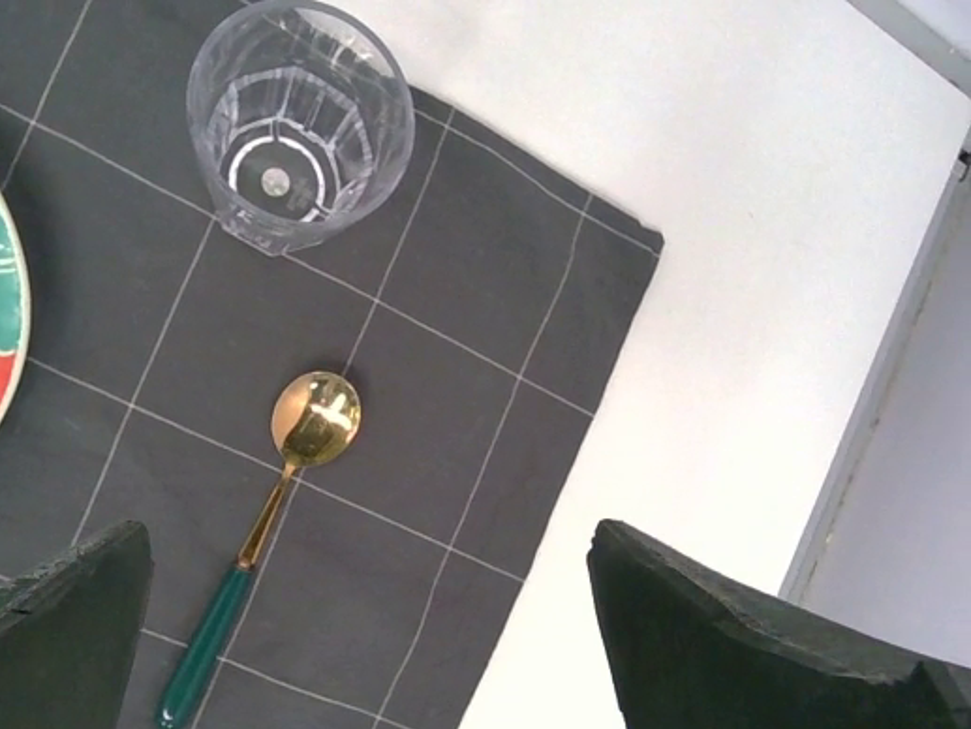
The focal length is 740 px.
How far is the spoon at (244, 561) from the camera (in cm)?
34.9
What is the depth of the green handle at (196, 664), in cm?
34.7
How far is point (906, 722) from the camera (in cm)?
6.1
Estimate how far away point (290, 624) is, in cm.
36.3
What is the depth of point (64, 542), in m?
0.34
